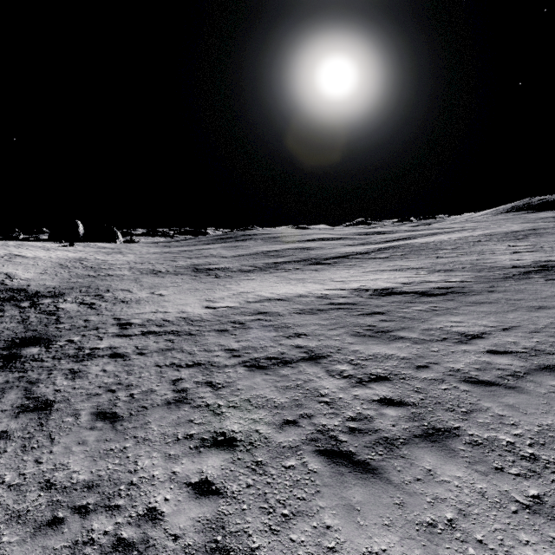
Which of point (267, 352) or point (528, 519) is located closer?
point (528, 519)

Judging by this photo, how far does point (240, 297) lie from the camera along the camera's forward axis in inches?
748

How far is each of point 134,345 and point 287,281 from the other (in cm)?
1423

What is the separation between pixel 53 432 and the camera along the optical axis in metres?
6.51

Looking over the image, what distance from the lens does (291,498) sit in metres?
4.26

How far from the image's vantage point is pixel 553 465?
14.1 feet

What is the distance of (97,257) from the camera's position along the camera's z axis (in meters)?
52.8

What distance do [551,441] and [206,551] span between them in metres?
5.75

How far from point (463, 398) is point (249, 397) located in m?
4.91

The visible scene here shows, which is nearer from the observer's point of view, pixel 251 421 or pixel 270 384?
pixel 251 421

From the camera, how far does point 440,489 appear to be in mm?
4125

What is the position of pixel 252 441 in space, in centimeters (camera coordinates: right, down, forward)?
(-49, 327, 552)

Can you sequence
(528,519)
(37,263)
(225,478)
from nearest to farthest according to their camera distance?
(528,519), (225,478), (37,263)

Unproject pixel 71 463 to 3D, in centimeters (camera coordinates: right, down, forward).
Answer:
(-406, 366, 546)

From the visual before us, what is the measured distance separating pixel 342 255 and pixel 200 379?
28898mm

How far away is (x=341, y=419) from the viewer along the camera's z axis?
19.3ft

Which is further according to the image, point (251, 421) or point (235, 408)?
point (235, 408)

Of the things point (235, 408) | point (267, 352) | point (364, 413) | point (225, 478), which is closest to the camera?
point (225, 478)

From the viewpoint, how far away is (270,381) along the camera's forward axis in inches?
303

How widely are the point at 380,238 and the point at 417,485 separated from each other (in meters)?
58.4

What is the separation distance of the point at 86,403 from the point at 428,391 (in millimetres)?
8876

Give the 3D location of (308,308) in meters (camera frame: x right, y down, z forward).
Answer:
(1.65, 1.65, 14.88)

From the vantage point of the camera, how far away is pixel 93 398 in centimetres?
784
